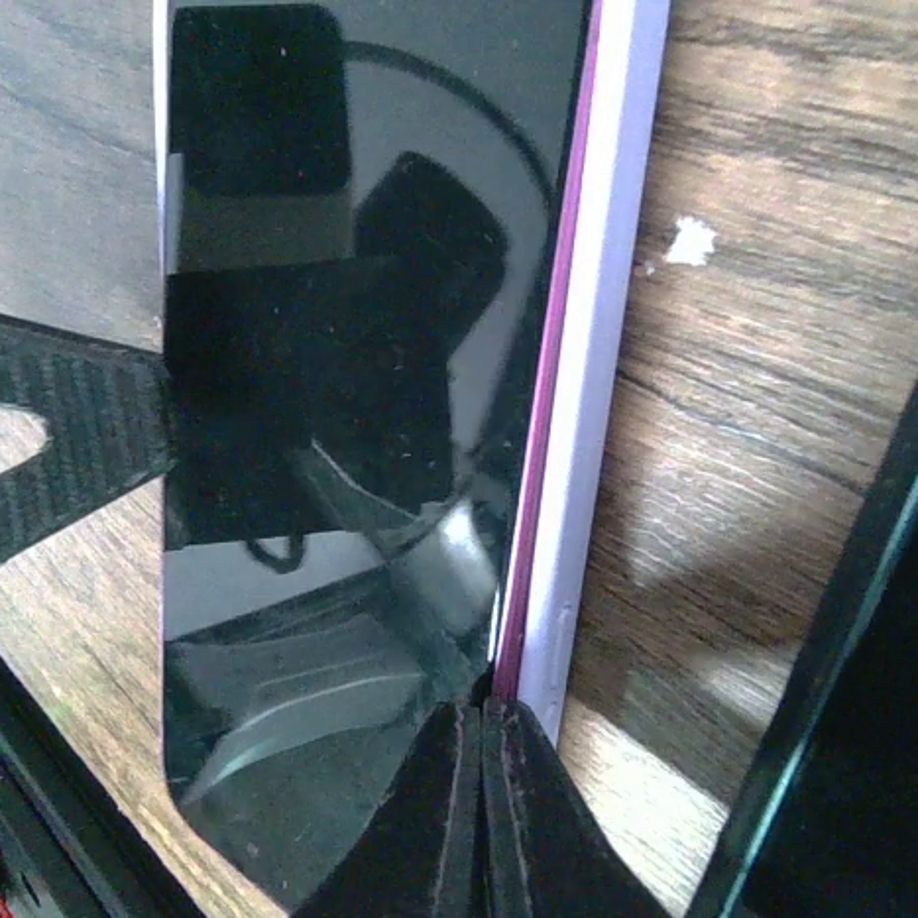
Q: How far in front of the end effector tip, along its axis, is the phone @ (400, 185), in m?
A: 0.022
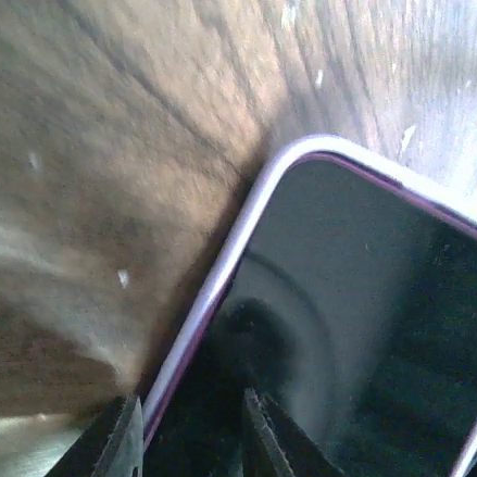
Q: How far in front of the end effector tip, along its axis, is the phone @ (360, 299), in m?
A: 0.019
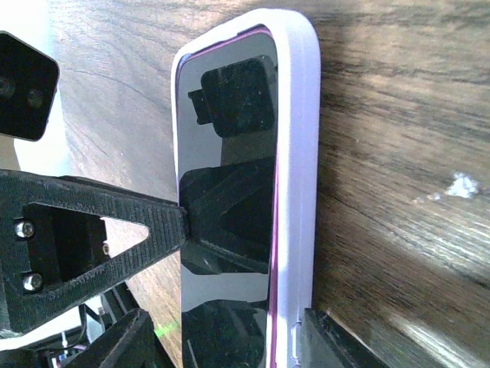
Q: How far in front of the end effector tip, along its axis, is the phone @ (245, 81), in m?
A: 0.029
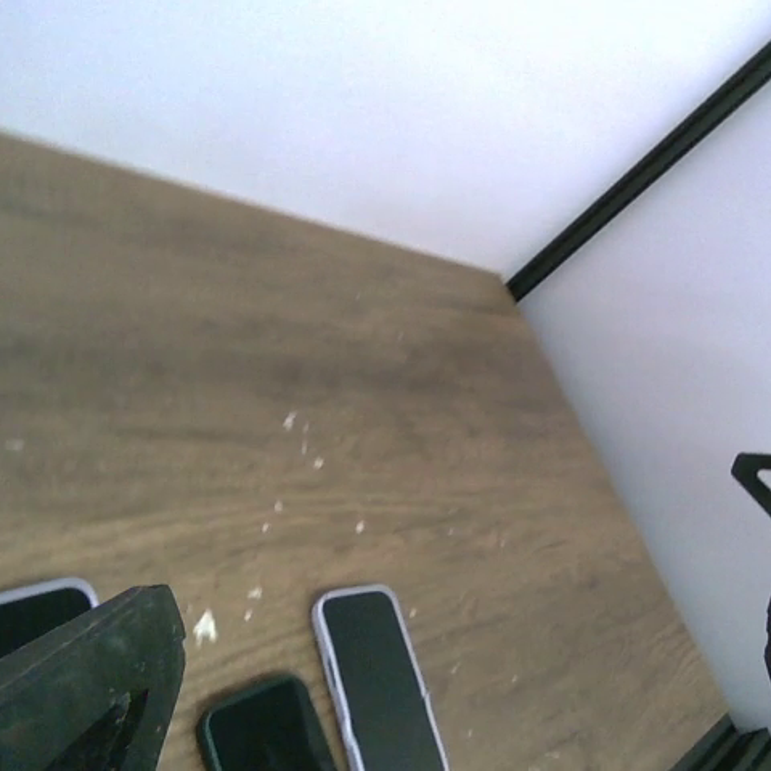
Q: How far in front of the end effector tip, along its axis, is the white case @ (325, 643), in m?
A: 0.260
